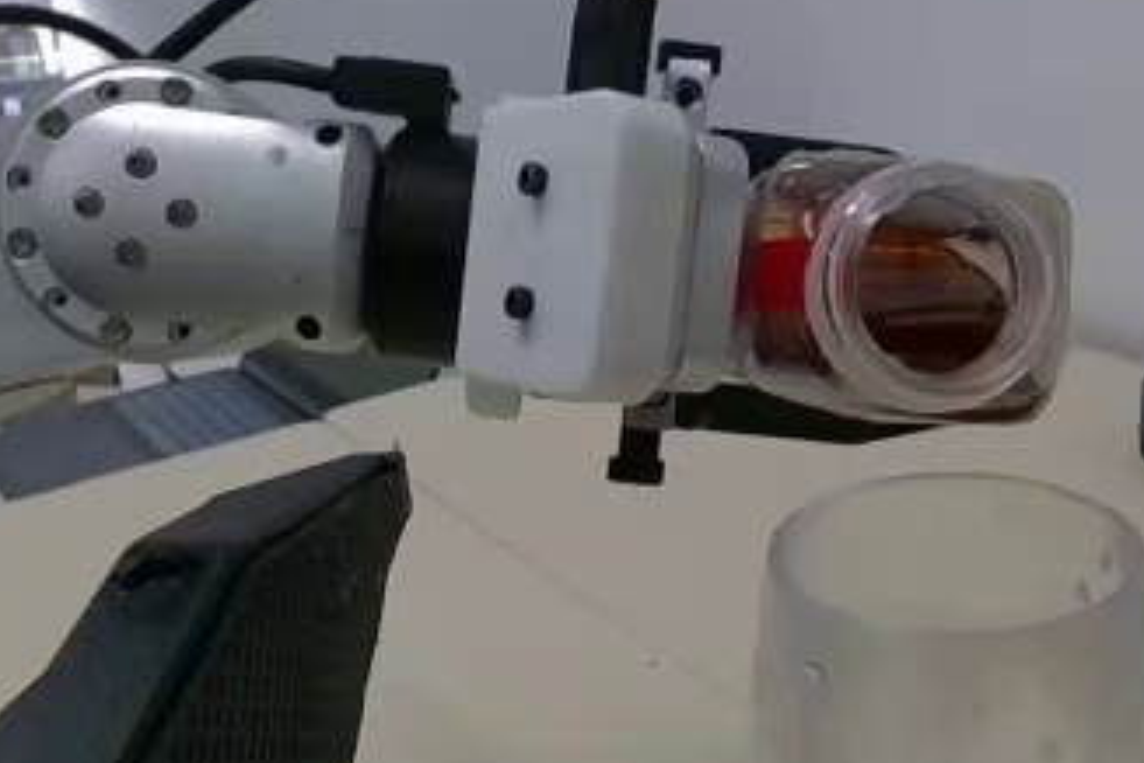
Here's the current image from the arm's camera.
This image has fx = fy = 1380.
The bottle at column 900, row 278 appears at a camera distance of 23 centimetres.
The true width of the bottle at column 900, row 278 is 6 centimetres.
